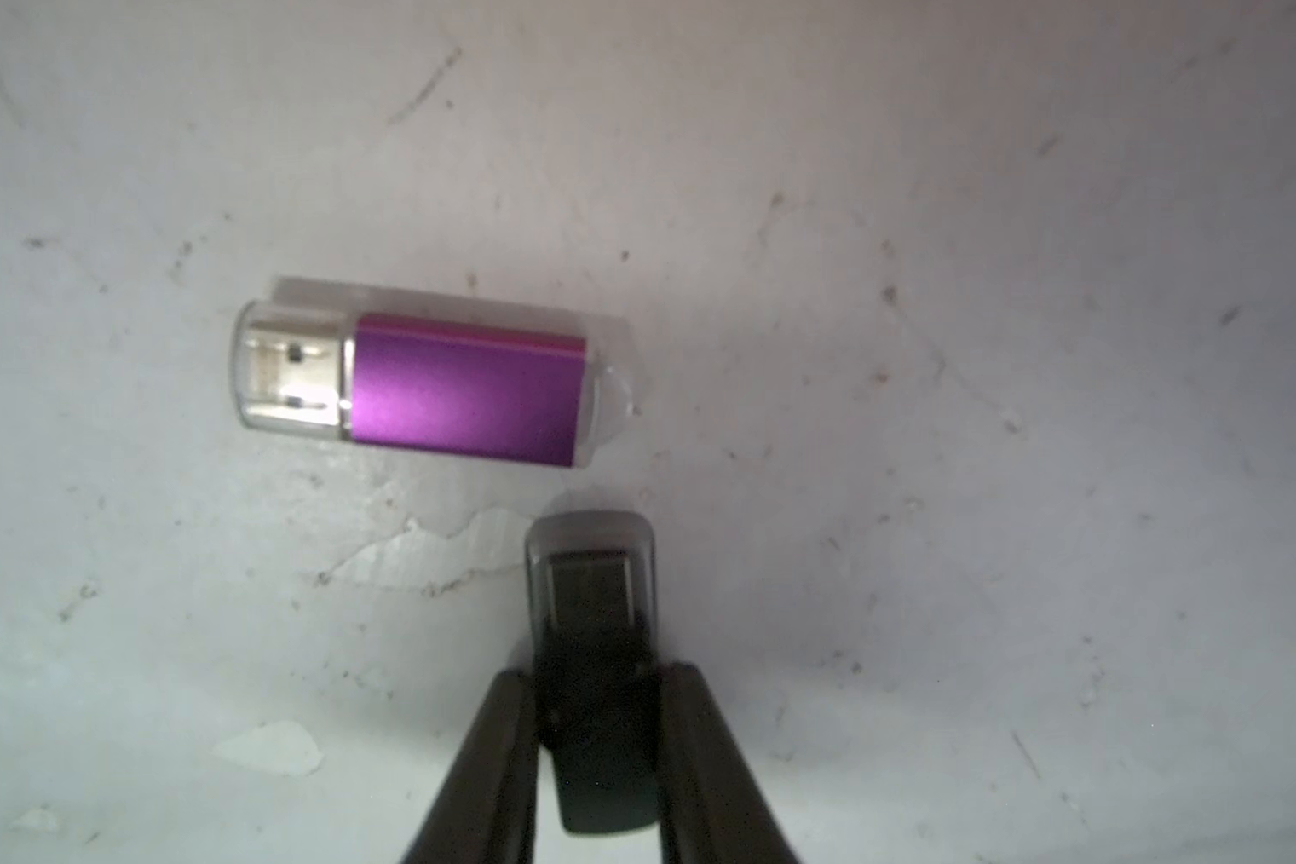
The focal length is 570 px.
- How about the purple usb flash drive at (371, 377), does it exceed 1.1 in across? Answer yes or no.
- No.
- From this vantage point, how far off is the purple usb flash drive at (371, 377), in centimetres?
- Approximately 7.5 cm.
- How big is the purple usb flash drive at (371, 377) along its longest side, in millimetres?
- Approximately 49 mm.
